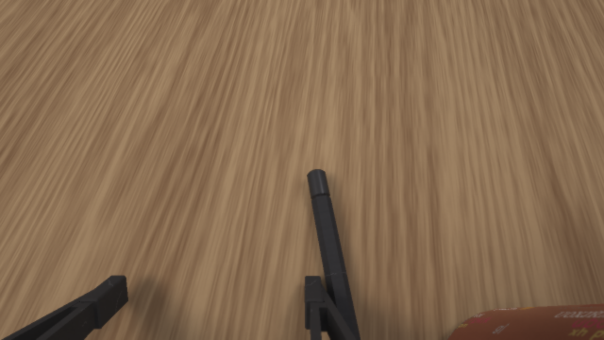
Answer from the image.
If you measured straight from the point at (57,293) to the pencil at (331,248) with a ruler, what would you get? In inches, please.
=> 4.3 inches.
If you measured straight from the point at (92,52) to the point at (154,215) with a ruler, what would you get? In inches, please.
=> 4.7 inches.
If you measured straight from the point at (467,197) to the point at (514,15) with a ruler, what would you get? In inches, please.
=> 5.1 inches.
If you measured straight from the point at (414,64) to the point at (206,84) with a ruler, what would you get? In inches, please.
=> 4.5 inches.
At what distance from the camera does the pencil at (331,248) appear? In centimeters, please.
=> 11.0 centimeters.
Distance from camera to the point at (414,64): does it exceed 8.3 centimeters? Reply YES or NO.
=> YES.
